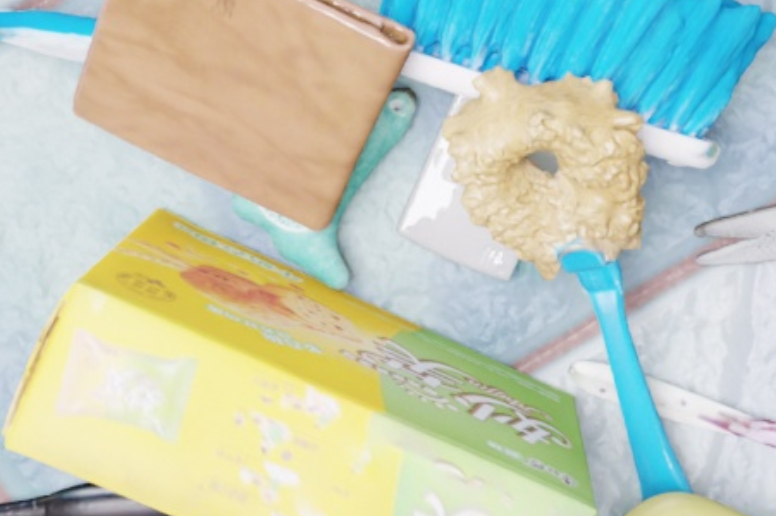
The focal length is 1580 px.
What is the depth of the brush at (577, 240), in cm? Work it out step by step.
Opposite edges: (574, 75), (645, 497)
Actual span across the line of sight ≈ 18.1 cm
Span in the image = √((645 − 574)² + (497 − 75)²) = 428 px
Distance = focal length × actual span / span in the image = 1580 × 18.1 / 428 = 66.8 cm
